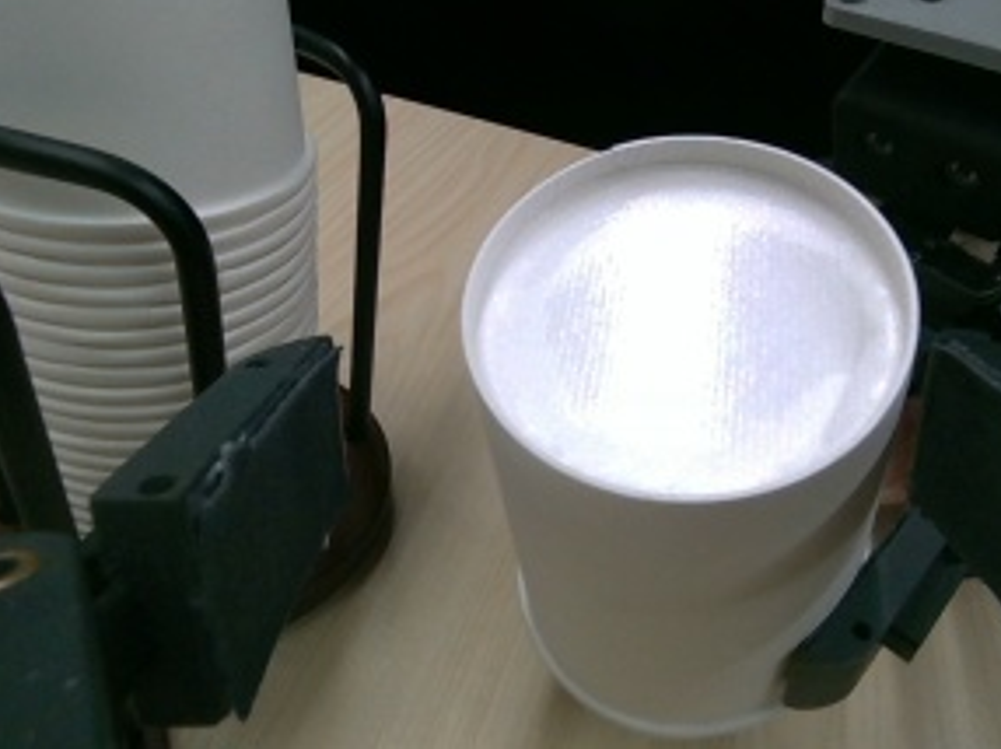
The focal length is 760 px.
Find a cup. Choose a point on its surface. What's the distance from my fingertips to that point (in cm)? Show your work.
Where the fingertips would meet: at (622, 379), depth ≈ 11.4 cm
Cup: at (694, 288), depth ≈ 10.0 cm
Forward = object depth - fingertip depth = 10.0 - 11.4 = -1.4 cm
Right of the fingertips ≈ 0.8 cm
Down from the fingertips ≈ -1.3 cm
Distance = √(forward² + right² + down²) = √((-1.4)² + 0.8² + (-1.3)²) = 2.1 cm
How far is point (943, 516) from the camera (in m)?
0.087
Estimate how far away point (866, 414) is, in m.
0.086
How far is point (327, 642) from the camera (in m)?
0.196
